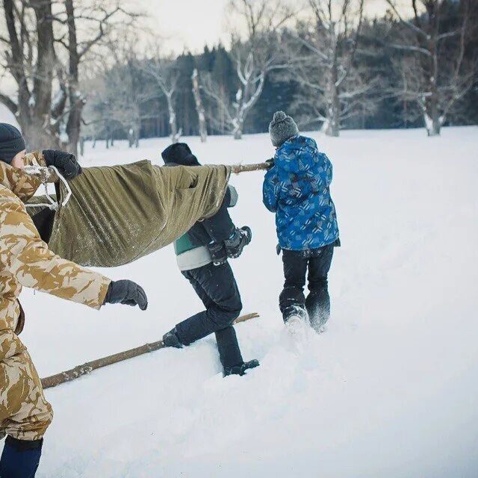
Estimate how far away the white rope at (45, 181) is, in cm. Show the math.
Endpoints: (26, 203), (68, 203)
True size ≈ 22.8 cm
Size in pixels = 68 − 26 = 42 px
Focal length ≈ 370 px
Distance = focal length × true size / size in pixels = 370 × 22.8 / 42 = 200.9 cm
